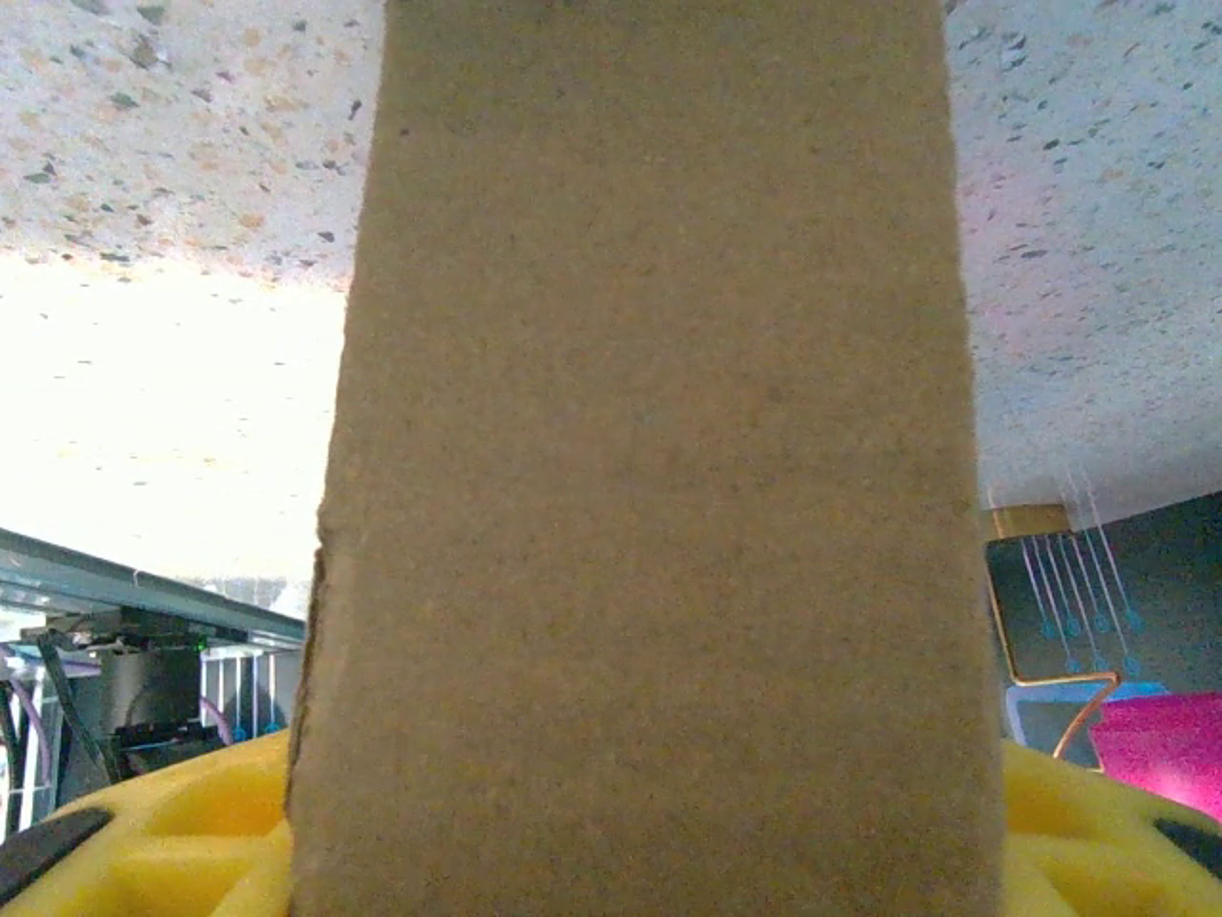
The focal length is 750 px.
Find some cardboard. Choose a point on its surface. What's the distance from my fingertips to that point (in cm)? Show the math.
Where the fingertips would meet: pixel (621, 730), depth ≈ 9.3 cm
Cardboard: pixel (650, 478), depth ≈ 5.8 cm
Ahead = object depth - fingertip depth = 5.8 - 9.3 = -3.5 cm
Right of the fingertips ≈ 0.2 cm
Down from the fingertips ≈ -3.3 cm
Distance = sqrt(ahead^2 + right^2 + down^2) = sqrt((-3.5)^2 + 0.2^2 + (-3.3)^2) = 4.8 cm
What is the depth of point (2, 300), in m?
0.130
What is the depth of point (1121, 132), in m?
0.124
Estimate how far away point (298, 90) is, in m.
0.094
